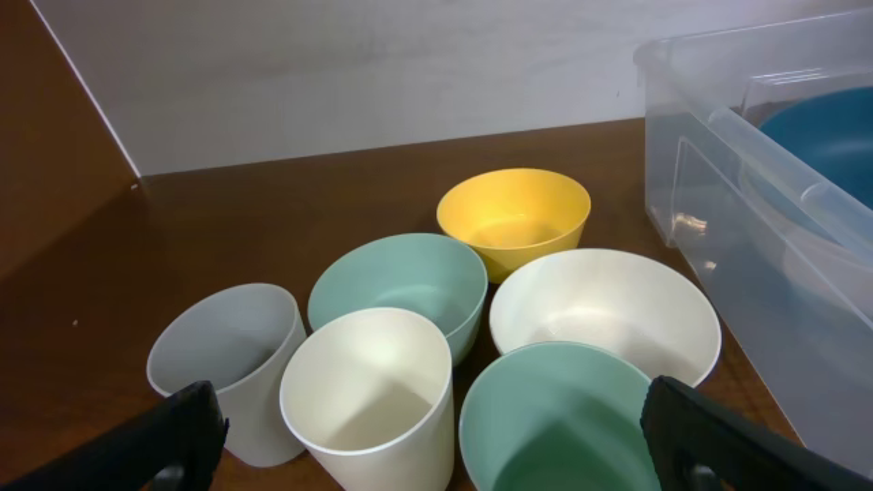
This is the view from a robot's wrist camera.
(1) On the horizontal interval spanning the centers of the cream cup at x=366, y=396 and the teal cup at x=559, y=430, which end, left or right, is the teal cup at x=559, y=430 at?
A: right
B: left
Solution: A
(2) Does dragging the blue bowl at x=835, y=126 leftward take it away from the middle of the image?
A: no
B: yes
Solution: A
(3) To stop the cream cup at x=366, y=396 from being pushed sideways into the teal cup at x=559, y=430, which side of the cream cup at x=366, y=396 should a stopper go on, left or right, as the camera sees it?
A: right
B: left
Solution: A
(4) To put the blue bowl at x=835, y=126 dead centre, is aiming the camera a bit more to the left the correct fix?
A: no
B: yes
Solution: A
